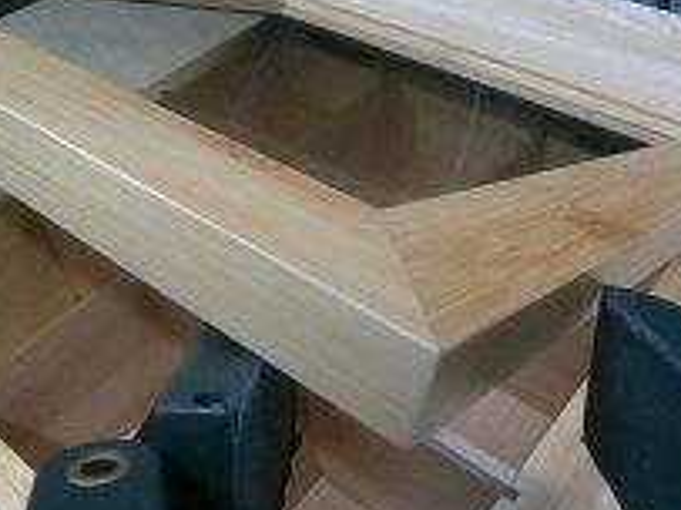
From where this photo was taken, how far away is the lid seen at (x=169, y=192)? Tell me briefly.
9.0 cm.
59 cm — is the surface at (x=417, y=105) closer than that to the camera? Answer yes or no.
yes
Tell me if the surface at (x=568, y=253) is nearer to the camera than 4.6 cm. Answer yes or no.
no
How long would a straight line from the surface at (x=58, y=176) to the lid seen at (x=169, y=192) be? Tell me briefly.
It's about 2.1 cm.
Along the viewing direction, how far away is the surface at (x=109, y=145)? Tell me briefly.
Approximately 10.1 cm.
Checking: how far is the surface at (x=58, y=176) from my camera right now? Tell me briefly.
It's roughly 10.1 cm from the lens.
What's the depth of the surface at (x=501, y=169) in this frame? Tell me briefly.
Maybe 28.9 cm.
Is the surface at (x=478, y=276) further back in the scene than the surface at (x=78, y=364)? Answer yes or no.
no
